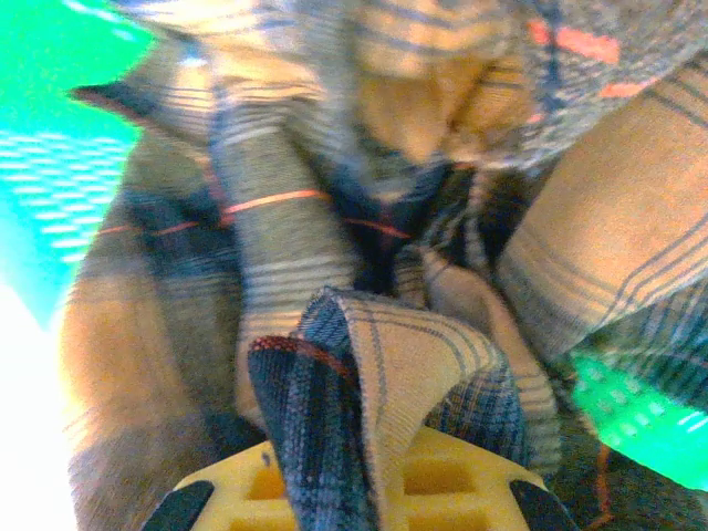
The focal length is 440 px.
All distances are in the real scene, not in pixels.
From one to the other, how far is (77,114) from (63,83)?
14 millimetres

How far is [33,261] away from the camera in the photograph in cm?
15.3

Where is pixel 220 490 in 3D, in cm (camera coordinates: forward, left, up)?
(6.1, 1.9, -3.1)

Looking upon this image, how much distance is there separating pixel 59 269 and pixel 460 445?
0.499ft

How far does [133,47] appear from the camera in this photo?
21.6cm

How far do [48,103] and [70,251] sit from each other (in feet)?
0.27

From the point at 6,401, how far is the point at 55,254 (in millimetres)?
234

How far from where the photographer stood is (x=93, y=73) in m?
0.21

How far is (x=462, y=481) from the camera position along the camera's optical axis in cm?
6.6

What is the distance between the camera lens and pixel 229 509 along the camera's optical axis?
0.06 m

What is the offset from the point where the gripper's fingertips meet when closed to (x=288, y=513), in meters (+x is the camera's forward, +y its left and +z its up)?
(-0.036, 0.009, 0.003)

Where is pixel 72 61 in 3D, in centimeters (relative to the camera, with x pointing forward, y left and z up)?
(20.0, 13.1, 9.7)

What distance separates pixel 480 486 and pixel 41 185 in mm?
195

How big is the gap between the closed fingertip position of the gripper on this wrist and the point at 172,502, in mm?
43

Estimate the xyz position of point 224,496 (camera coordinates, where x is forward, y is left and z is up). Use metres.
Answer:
(0.060, 0.018, -0.031)

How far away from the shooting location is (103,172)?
197 mm

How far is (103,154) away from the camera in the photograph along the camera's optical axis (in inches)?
8.02

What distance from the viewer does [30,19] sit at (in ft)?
0.60

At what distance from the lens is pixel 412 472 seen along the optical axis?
0.07 meters
